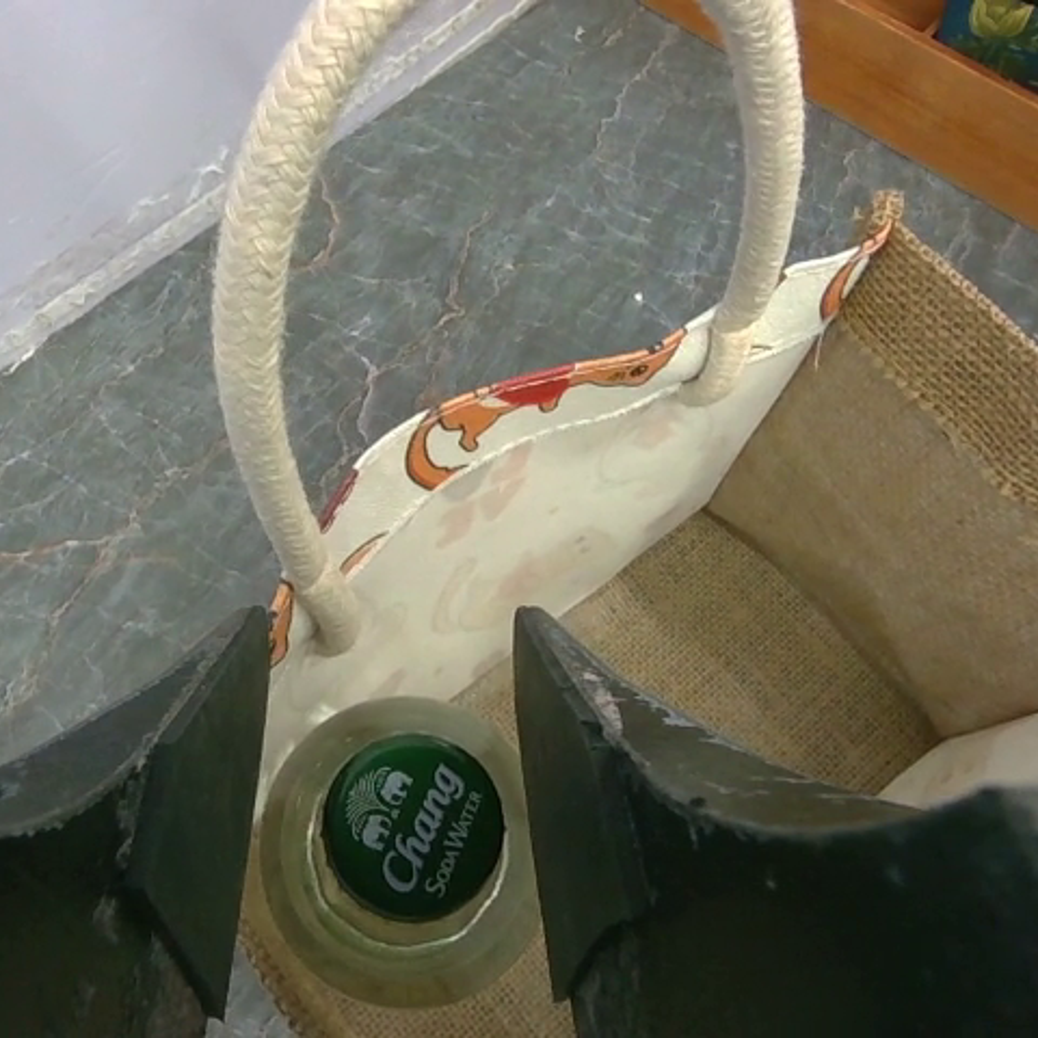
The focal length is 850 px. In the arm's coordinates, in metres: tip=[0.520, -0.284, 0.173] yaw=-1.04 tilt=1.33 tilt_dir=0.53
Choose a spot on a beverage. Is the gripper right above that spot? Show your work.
Beverage: pixel (407, 833)
Spot straight below the gripper: (398, 771)
Gap right in the image ≈ 0.003 m
Gap up in the image ≈ -0.036 m
Image right, in the arm's axes = (cos(yaw), sin(yaw)) = (cos(-1.04), sin(-1.04)) = (0.506, -0.862)
Image up, in the arm's axes = (-sin(yaw), cos(yaw)) = (0.862, 0.506)
Move = gap right × image right + gap up × image up = 0.003 × (0.506, -0.862) + (-0.036) × (0.862, 0.506) = (-0.030, -0.021) m
Target = tip + move = (0.520, -0.284) + (-0.030, -0.021) = (0.490, -0.305) m
Distance to move = √((-0.030)² + (-0.021)²) = 0.037 m
Lined up (within 0.02 m)? 0.037 ≥ 0.02, so no
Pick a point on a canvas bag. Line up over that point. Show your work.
Canvas bag: pixel (822, 541)
Spot straight below the gripper: (398, 771)
Gap right in the image ≈ 0.133 m
Gap up in the image ≈ 0.057 m
Image right, in the arm's axes = (cos(yaw), sin(yaw)) = (cos(-1.04), sin(-1.04)) = (0.506, -0.862)
Image up, in the arm's axes = (-sin(yaw), cos(yaw)) = (0.862, 0.506)
Move = gap right × image right + gap up × image up = 0.133 × (0.506, -0.862) + 0.057 × (0.862, 0.506) = (0.116, -0.086) m
Target = tip + move = (0.520, -0.284) + (0.116, -0.086) = (0.636, -0.370) m
Distance to move = √(0.116² + (-0.086)²) = 0.144 m
Lined up already (within 0.02 m)? 0.144 ≥ 0.02, so no
